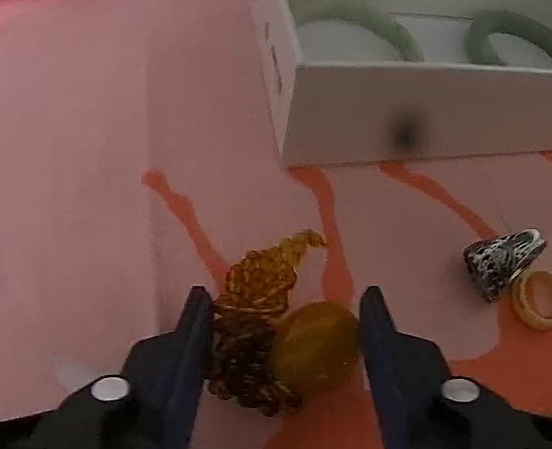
[INFO] the spot at pixel (311, 123) → the spot at pixel (141, 448) length (cm): 10.7
[INFO] distant one of the spot at pixel (141, 448), the spot at pixel (191, 109): spot at pixel (191, 109)
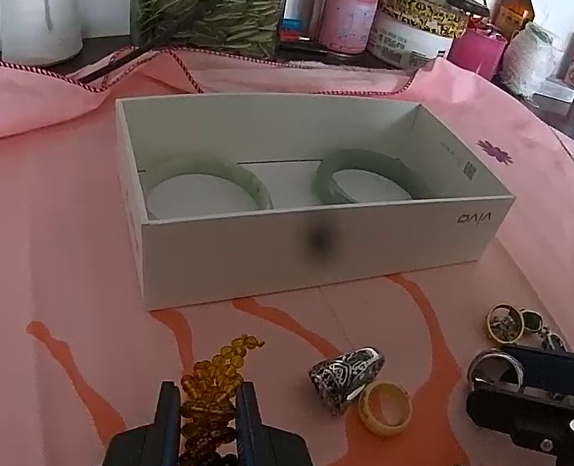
[INFO] the spot at pixel (144, 432) → the spot at pixel (81, 397) length (cm): 6.1
[INFO] distant one of the spot at pixel (81, 397), the spot at pixel (144, 432): spot at pixel (81, 397)
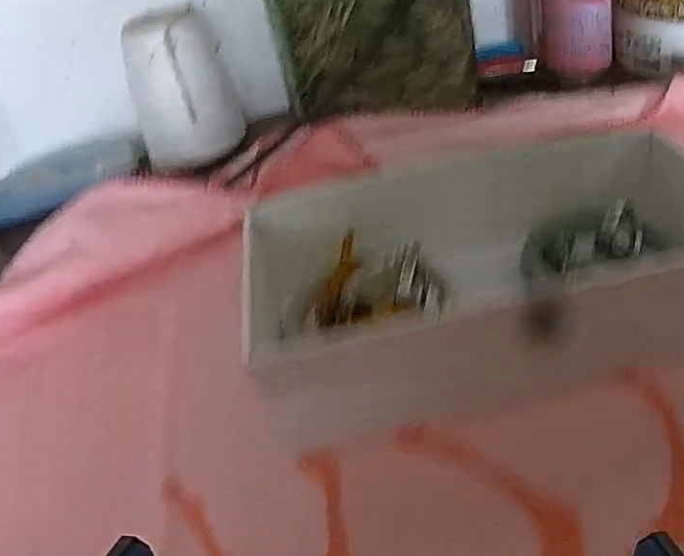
[INFO] the spot at pixel (566, 227) → the spot at pixel (475, 99) length (cm): 13.9
[INFO] distant one of the spot at pixel (619, 428), the spot at pixel (237, 372): spot at pixel (237, 372)
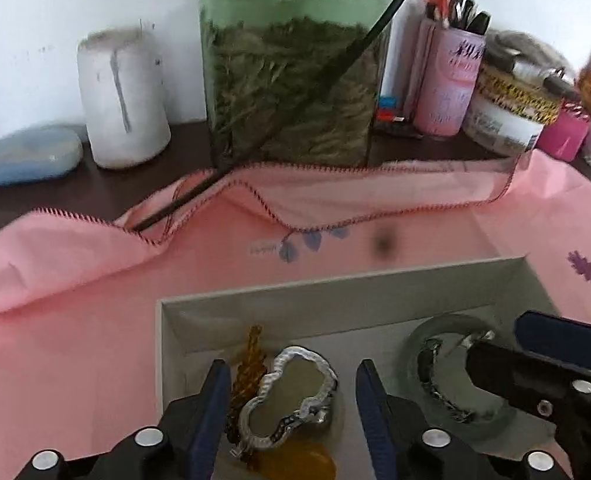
[INFO] the spot at pixel (468, 203) → the spot at pixel (234, 319) length (cm): 19.5
[INFO] distant one of the spot at pixel (354, 253), the spot at pixel (234, 319): spot at pixel (354, 253)
